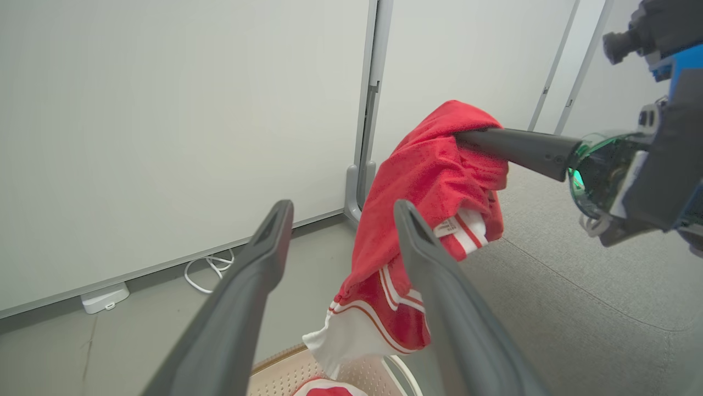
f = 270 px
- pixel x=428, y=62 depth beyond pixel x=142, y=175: 0.296 metres.
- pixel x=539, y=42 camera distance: 1.085 metres.
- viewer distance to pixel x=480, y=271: 0.448 metres.
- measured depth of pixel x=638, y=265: 0.362 metres.
